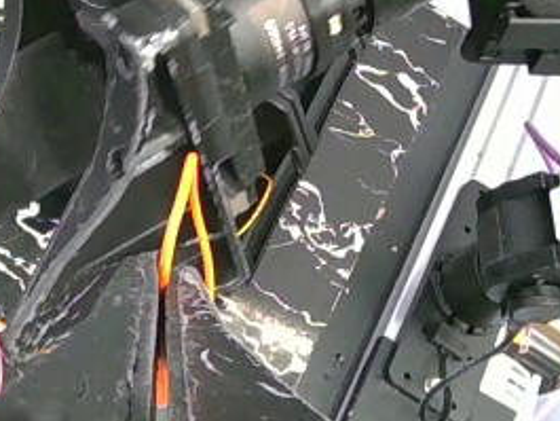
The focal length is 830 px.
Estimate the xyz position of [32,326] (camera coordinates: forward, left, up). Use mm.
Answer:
(260, 80, -38)

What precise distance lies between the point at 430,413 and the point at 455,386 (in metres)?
0.031

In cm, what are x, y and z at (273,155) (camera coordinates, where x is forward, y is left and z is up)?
(62.9, 0.6, 4.2)

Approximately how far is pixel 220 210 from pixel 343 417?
0.174 m

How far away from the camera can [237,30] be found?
25.1cm

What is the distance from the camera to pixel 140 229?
249mm

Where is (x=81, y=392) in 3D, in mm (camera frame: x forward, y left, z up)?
(85, 21, -19)

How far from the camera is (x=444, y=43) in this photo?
0.783 metres

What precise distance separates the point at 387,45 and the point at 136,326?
0.678 meters

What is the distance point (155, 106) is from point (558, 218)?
0.384 meters

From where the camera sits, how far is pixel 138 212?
0.794 feet

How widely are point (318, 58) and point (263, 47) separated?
2.4 cm

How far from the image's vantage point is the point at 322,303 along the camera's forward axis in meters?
0.633

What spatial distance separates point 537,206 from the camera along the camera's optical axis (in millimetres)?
553

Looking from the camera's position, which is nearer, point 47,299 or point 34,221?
point 47,299

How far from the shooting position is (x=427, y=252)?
0.681 metres

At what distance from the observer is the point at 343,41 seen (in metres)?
0.275

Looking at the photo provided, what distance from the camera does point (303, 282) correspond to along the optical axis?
634 millimetres

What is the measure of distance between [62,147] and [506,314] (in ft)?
1.240
